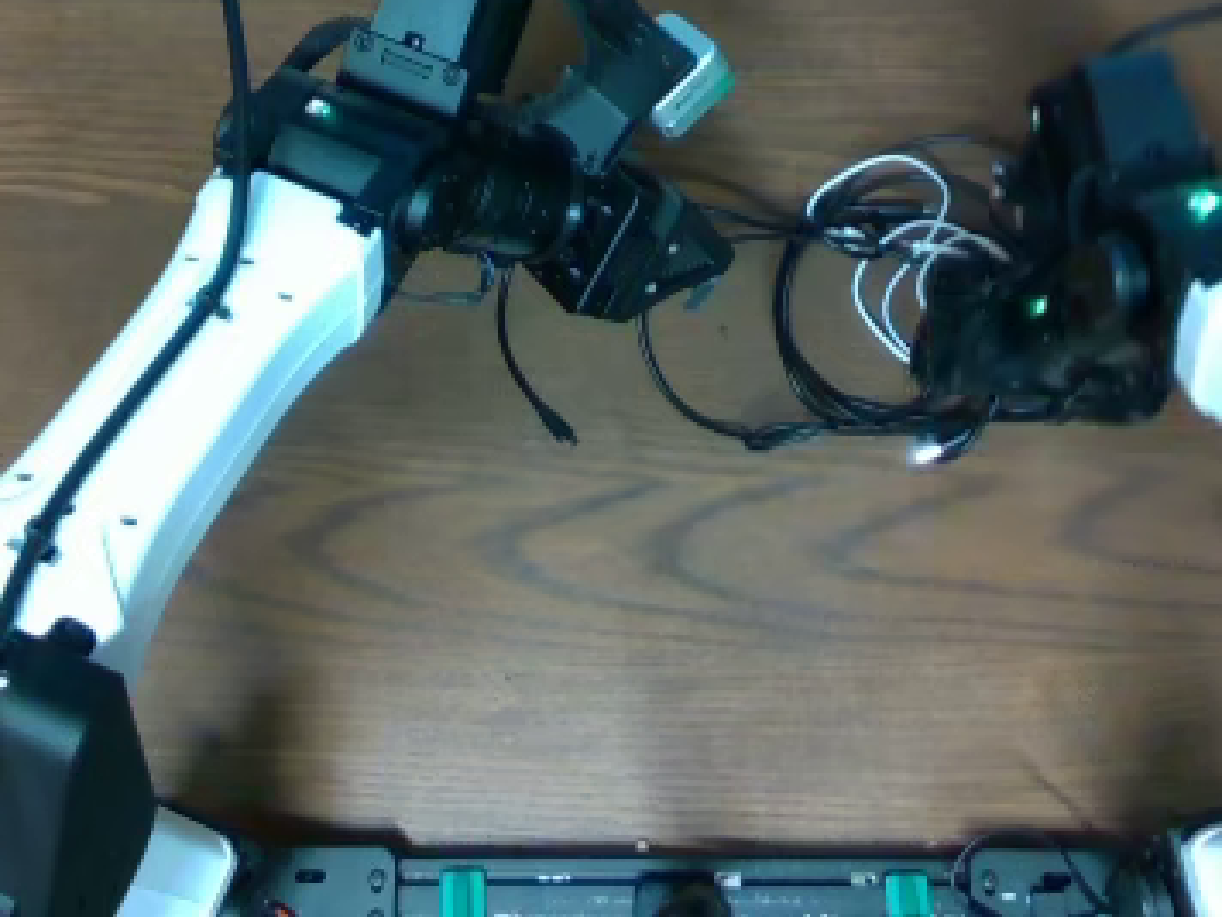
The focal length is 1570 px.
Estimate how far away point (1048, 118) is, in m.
0.689
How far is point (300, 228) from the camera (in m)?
0.520
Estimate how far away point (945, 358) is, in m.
0.774
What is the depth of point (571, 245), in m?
0.685
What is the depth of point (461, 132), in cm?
63.4
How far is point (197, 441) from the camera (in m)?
0.471
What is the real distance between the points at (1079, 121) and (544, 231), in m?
0.236
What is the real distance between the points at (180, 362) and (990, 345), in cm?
42.2
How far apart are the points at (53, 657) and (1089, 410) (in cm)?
52.2
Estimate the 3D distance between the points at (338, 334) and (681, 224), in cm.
19.6
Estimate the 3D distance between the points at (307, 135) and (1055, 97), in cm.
33.7
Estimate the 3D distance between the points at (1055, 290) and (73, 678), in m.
0.473
